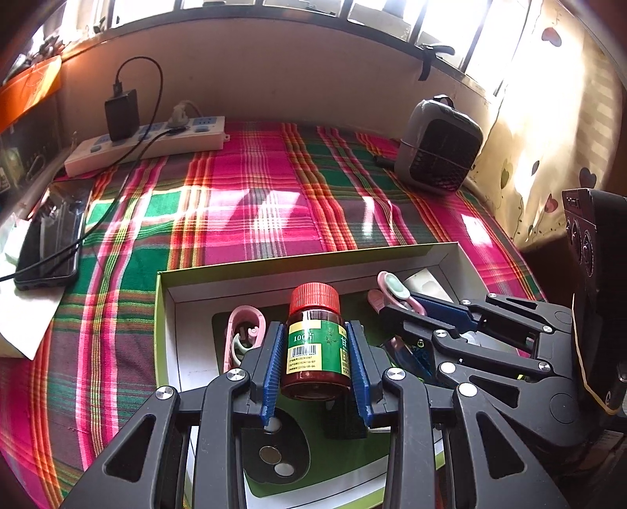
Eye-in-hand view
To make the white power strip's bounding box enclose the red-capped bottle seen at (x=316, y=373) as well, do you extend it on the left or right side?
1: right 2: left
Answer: 1
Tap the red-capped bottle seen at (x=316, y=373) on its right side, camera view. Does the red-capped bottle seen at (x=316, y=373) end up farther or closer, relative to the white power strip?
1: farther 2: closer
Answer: 2
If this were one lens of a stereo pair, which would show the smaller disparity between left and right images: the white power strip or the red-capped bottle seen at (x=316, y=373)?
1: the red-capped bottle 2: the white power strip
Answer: 2
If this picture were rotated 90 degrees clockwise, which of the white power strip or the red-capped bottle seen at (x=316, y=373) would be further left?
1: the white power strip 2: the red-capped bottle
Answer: 2
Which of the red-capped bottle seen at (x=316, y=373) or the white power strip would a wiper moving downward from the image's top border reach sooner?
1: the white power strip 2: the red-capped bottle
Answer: 1
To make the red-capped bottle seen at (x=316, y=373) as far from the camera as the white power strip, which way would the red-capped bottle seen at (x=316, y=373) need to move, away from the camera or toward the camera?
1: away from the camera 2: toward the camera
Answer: 1
